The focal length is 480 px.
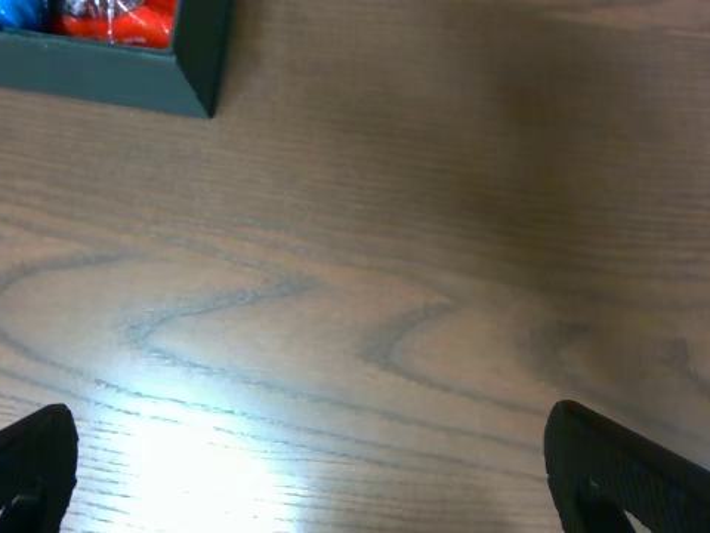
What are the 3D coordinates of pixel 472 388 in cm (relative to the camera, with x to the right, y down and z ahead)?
(6.6, 7.0, 28.2)

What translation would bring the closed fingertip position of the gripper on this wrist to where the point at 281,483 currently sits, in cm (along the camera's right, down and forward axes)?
(-3.1, 8.9, 17.5)

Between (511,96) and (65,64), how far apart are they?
0.801ft

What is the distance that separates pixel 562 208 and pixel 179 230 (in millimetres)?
224

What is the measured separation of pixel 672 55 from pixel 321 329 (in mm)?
264

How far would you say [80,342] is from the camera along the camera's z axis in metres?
0.26

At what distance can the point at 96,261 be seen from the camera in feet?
0.87

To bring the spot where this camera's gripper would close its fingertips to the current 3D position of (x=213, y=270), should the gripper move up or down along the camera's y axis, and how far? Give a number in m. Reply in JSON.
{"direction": "up", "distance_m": 0.032}

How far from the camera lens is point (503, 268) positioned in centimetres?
28.8

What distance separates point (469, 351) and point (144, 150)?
223 millimetres

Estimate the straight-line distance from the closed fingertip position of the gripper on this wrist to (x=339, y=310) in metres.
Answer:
0.18

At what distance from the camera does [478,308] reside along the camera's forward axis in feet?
0.94

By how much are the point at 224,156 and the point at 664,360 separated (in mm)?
280

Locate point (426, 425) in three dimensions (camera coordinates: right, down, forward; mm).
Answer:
(40, 90, 279)

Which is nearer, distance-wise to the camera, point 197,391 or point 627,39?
point 197,391

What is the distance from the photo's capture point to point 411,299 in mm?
282

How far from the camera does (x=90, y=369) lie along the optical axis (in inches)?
10.32

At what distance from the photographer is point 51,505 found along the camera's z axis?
8.1 centimetres

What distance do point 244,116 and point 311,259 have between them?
9.4cm

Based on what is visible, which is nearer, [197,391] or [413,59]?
[197,391]

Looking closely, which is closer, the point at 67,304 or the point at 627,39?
the point at 67,304

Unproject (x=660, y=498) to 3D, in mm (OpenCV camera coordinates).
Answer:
(41, 32, 70)

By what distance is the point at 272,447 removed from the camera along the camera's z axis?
0.27 meters

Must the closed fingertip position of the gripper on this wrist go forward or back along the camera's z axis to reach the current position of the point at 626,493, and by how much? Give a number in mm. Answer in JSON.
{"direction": "back", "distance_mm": 18}

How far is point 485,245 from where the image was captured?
28.8 cm
